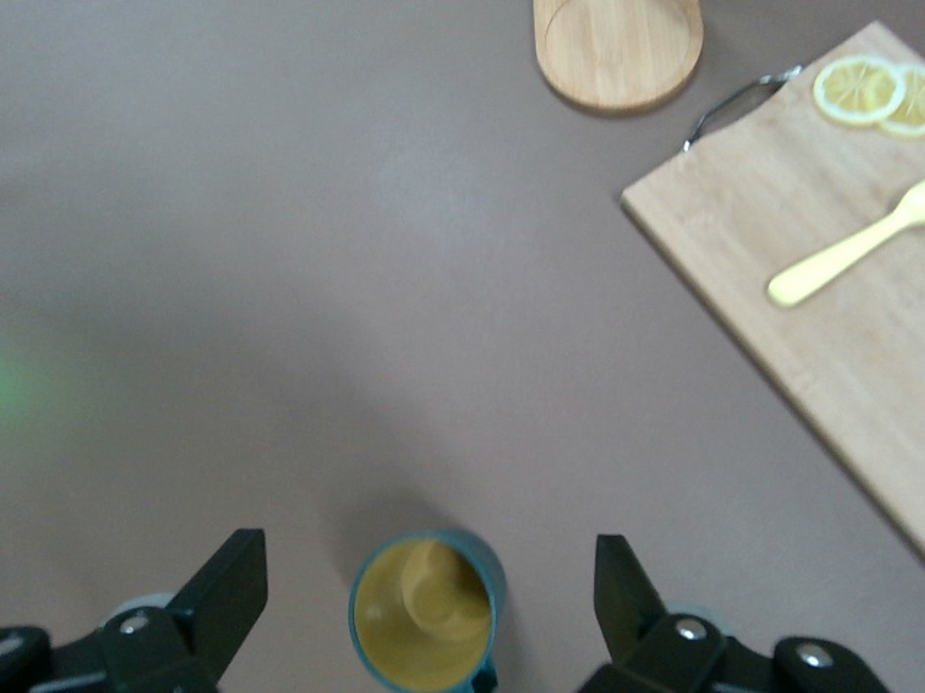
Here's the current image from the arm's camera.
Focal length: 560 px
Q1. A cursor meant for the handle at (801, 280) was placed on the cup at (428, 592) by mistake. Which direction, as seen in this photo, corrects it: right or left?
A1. right

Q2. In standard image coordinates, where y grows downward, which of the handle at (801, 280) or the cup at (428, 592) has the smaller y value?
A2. the handle

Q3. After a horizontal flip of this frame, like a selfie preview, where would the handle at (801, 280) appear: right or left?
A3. left

